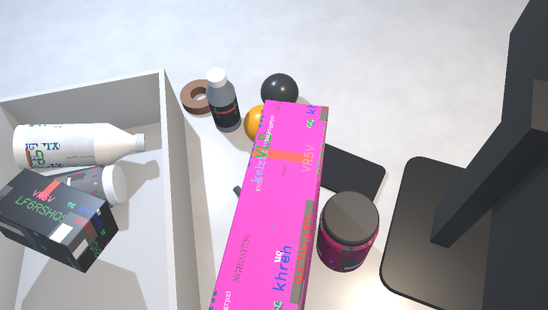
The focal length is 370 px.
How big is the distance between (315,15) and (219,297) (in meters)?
0.699

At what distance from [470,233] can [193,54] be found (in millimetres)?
591

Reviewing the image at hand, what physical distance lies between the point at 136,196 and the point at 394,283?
0.403 m

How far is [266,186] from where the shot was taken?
282 millimetres

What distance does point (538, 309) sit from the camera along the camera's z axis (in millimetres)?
259

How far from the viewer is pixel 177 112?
616 millimetres

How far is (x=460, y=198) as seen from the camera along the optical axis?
1.413 ft

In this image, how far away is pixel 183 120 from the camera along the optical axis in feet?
2.165

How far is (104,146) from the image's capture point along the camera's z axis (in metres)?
0.546

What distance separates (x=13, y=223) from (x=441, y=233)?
520mm

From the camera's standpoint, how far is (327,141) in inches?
24.78

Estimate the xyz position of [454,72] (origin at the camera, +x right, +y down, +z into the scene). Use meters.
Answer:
(0.337, -0.155, 0.695)

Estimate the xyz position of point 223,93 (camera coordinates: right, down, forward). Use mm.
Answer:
(-79, -95, 574)

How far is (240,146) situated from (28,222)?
0.320 m

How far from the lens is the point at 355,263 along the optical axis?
0.481 meters

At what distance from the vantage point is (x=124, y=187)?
0.581 m

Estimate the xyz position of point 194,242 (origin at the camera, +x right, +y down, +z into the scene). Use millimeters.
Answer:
(-116, 127, 547)
